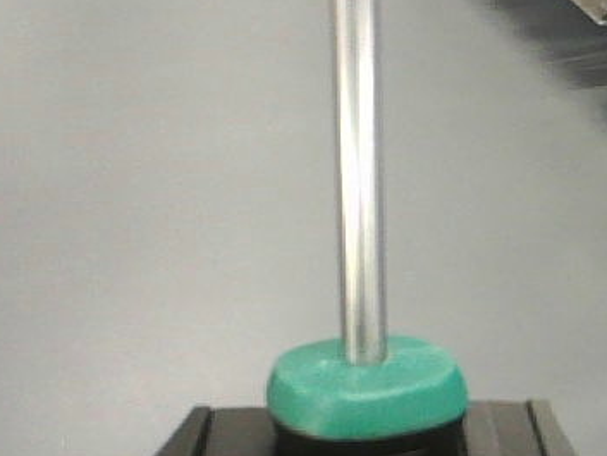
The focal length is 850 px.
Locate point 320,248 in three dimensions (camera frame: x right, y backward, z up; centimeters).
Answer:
(3.5, -169.9, -4.1)

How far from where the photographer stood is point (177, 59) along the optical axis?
219.5 centimetres

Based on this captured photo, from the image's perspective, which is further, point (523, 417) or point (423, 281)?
point (423, 281)

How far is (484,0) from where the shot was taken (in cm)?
254.7

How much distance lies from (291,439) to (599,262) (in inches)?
68.61

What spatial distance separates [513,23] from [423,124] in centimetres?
61.8

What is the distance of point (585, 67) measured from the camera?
90.47 inches

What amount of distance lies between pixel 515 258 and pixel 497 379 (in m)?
0.326

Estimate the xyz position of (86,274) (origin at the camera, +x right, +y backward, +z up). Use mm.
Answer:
(-404, -1628, -88)

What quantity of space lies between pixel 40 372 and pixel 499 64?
144.6 cm

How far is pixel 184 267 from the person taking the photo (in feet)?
5.428

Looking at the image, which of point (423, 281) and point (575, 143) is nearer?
point (423, 281)

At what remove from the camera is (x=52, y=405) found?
1.416m

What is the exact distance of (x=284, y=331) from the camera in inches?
60.86

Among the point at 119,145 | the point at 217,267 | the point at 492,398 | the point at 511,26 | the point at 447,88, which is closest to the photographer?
the point at 492,398

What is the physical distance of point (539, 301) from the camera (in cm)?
163.8

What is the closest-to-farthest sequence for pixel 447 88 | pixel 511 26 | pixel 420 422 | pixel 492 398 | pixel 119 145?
pixel 420 422
pixel 492 398
pixel 119 145
pixel 447 88
pixel 511 26

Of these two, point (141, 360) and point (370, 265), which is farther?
point (141, 360)

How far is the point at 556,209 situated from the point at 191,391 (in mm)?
912

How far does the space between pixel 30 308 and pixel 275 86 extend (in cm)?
86.5

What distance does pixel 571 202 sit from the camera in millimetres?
1869

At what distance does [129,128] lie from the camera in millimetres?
1969

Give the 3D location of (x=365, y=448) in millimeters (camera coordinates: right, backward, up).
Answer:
(7, -100, -26)
